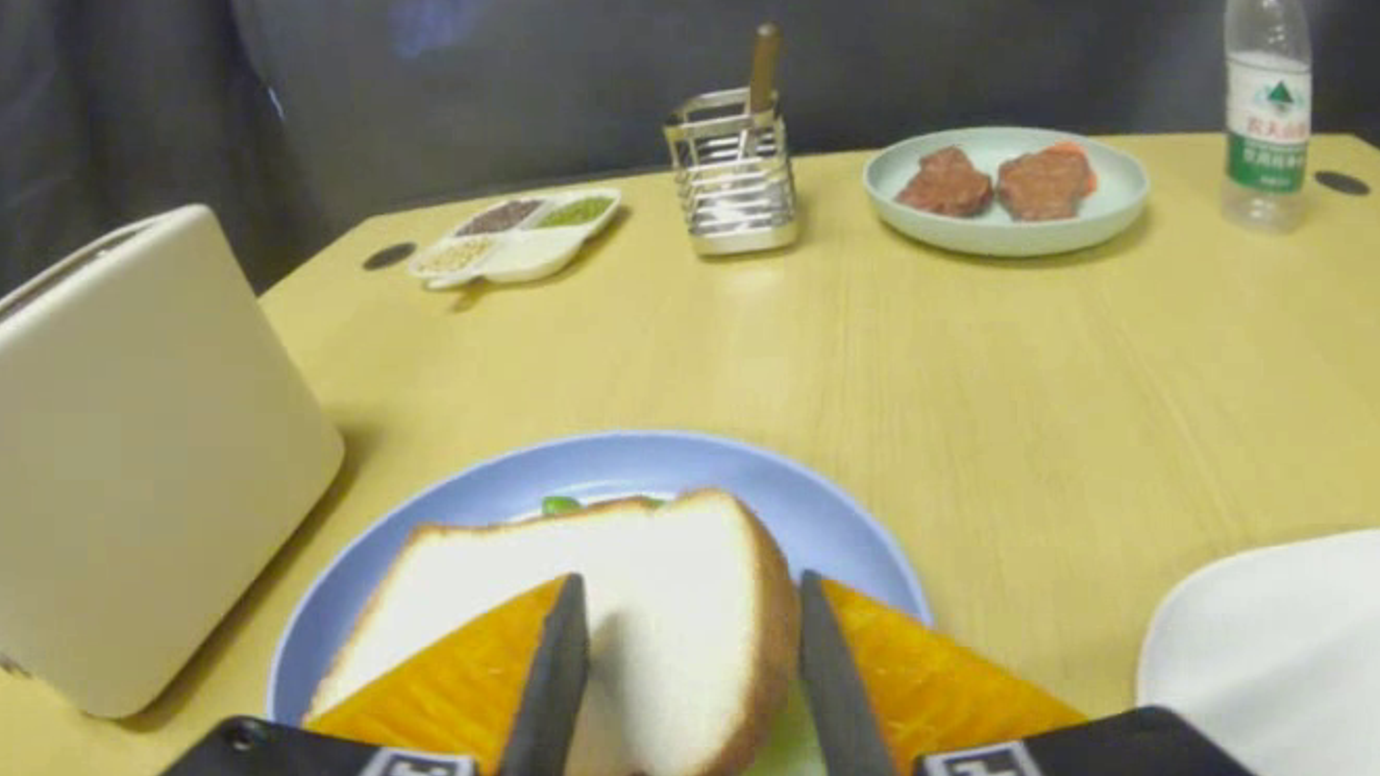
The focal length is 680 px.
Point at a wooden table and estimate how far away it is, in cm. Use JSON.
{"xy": [1126, 380], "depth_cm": 27.0}
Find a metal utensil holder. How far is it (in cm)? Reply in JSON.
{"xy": [732, 167], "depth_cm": 46.2}
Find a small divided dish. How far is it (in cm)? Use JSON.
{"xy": [518, 238], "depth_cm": 55.7}
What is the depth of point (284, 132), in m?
0.80
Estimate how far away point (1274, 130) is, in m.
0.31
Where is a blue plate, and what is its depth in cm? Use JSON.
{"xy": [688, 464], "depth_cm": 24.2}
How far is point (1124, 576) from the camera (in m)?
0.18
